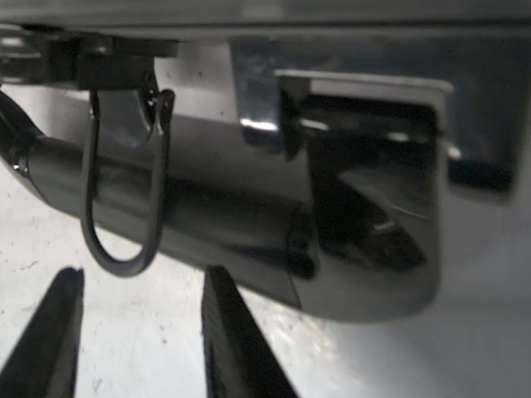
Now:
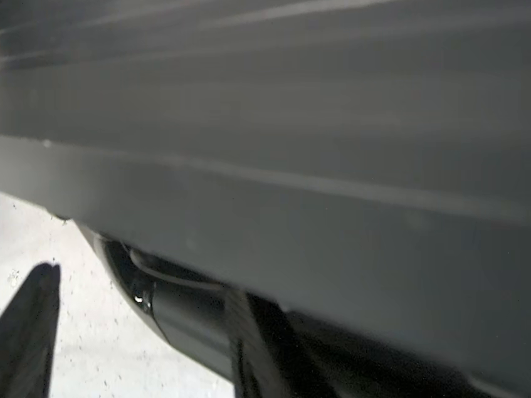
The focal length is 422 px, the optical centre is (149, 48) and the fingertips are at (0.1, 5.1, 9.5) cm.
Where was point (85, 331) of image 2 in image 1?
out of view
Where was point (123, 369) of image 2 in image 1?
[15, 236]
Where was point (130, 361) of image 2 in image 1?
[21, 228]
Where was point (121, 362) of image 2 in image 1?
[13, 230]
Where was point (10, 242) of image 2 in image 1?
out of view
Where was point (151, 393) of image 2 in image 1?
[38, 252]
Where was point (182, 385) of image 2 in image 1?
[65, 239]
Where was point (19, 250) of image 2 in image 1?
out of view
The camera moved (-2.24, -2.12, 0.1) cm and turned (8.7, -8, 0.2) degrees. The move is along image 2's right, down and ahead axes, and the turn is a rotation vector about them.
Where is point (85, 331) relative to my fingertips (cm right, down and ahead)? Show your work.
Match in image 1: out of view, so can't triangulate
Depth: about 20.1 cm
Right of the camera: about -3.0 cm
Down from the camera: about 12.6 cm
Offset = (right, down, depth) - fingertips = (-3.0, 12.6, 20.1) - (0.1, 5.1, 9.5) = (-3.1, 7.5, 10.6) cm
Between the fingers? no
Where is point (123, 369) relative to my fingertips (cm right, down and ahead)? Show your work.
Match in image 1: (15, 236)
Lens distortion: small, but non-square pixels can throw off triangulation
Depth: about 17.9 cm
Right of the camera: about -1.1 cm
Down from the camera: about 12.7 cm
Offset = (right, down, depth) - fingertips = (-1.1, 12.7, 17.9) - (0.1, 5.1, 9.5) = (-1.2, 7.6, 8.4) cm
Between the fingers? no
